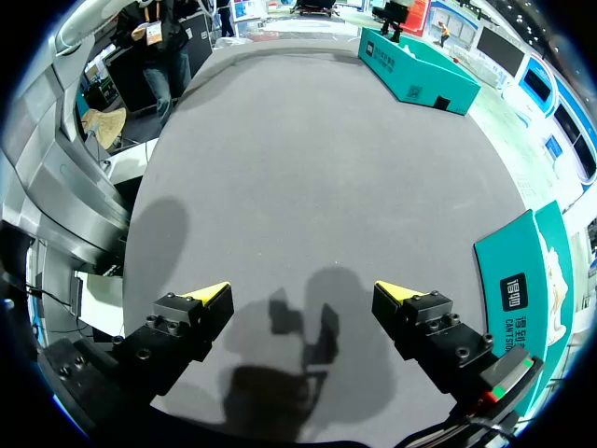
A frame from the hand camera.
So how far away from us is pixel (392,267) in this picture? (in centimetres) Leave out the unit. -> 24.4
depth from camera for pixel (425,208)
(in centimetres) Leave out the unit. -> 28.3
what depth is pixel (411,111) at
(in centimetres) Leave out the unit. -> 40.6
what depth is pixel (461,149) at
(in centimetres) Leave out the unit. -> 35.6
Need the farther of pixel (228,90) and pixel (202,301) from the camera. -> pixel (228,90)
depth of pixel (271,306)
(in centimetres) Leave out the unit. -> 22.3
